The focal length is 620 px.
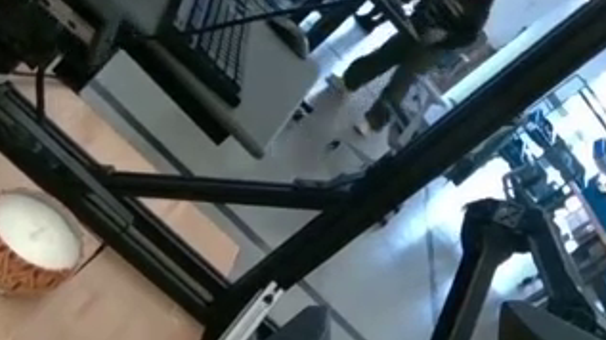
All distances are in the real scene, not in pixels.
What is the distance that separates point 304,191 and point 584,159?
4.499 m

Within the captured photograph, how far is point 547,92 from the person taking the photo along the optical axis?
0.558 metres

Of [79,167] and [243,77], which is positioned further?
[243,77]

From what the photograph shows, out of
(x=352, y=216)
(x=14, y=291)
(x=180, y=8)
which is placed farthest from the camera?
(x=180, y=8)

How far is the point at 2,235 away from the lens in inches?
13.84

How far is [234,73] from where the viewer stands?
39.07 inches

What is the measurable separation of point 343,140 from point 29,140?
3232mm

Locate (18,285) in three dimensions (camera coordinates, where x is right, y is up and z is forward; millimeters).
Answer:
(-161, -66, 359)

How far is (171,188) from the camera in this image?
656 mm

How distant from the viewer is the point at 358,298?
123.76 inches

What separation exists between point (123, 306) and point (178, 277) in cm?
8.4

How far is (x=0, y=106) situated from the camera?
25.71 inches

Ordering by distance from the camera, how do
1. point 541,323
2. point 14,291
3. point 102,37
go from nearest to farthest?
point 541,323
point 14,291
point 102,37

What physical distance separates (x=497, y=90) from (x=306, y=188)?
21.0cm

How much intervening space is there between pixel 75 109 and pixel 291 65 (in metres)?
0.638

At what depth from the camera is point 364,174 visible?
622 millimetres

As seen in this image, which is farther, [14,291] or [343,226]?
[343,226]

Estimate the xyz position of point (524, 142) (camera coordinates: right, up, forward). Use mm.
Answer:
(1684, 209, 4599)

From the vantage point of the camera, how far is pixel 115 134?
828mm

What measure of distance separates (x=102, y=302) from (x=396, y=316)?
2896 mm

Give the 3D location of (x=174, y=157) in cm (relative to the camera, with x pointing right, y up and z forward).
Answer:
(-50.7, 4.5, 253.8)

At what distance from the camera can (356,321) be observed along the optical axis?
116.96 inches
